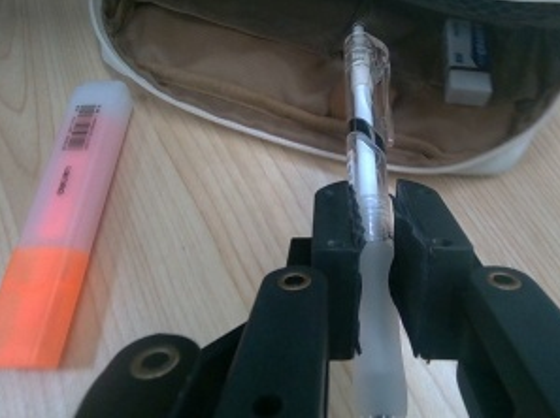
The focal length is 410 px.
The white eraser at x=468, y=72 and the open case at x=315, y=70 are 6.5 centimeters apart.
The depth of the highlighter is 14.8 centimeters.
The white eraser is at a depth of 16.7 centimeters.
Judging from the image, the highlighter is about 11.5 centimeters long.
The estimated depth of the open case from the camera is 18.1 centimeters.
